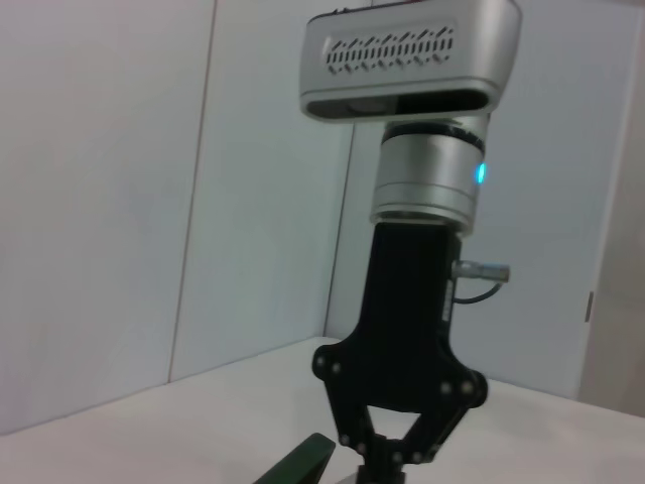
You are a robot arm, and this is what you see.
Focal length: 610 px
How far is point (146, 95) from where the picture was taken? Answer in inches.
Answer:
23 inches.
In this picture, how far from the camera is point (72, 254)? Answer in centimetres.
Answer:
54 centimetres.
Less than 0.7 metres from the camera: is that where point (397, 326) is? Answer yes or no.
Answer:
Yes.
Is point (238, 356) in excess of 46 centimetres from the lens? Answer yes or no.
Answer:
Yes.
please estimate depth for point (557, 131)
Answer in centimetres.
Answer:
85 centimetres.
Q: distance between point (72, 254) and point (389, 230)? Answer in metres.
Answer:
0.34 metres.
